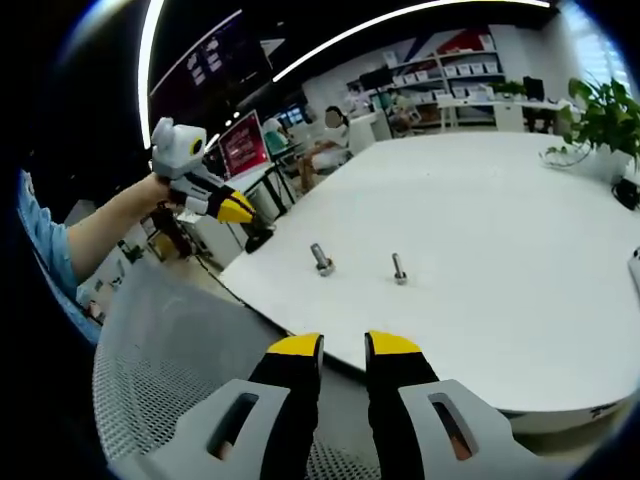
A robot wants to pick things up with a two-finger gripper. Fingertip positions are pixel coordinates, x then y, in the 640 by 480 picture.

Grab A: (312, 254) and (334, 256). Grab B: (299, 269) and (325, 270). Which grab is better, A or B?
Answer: A

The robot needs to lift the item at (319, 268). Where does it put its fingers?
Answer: [[314, 269], [328, 247]]

